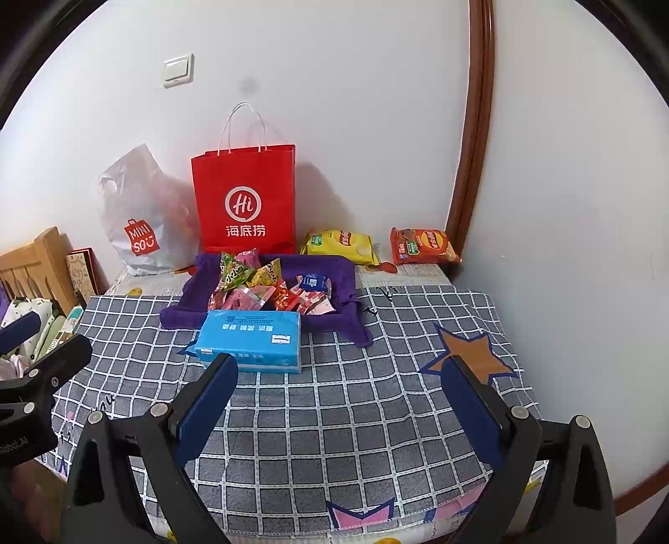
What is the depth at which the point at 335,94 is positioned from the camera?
50.2 centimetres

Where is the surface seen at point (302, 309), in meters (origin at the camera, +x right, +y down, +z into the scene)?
(-0.068, 0.045, 0.460)

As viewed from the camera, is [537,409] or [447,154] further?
[447,154]

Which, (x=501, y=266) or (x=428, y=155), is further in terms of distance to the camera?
(x=428, y=155)

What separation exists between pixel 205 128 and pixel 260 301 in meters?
0.47

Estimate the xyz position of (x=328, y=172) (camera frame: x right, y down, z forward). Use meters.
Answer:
(-0.029, -0.290, 0.623)

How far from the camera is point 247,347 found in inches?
13.18

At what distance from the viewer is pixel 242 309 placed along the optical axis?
16.66 inches

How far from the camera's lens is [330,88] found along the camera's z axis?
490 millimetres

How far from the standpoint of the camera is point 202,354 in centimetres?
32.8

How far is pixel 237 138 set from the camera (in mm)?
532

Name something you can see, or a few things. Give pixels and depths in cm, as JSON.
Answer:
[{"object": "checked tablecloth", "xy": [334, 418], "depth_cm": 31.1}]

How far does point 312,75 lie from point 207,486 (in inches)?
31.36

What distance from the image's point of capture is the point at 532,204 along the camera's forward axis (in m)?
0.43

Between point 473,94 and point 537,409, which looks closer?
point 537,409

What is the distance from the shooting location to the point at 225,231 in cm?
55.3

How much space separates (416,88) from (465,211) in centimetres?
38.0

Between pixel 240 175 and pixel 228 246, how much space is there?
0.586ft
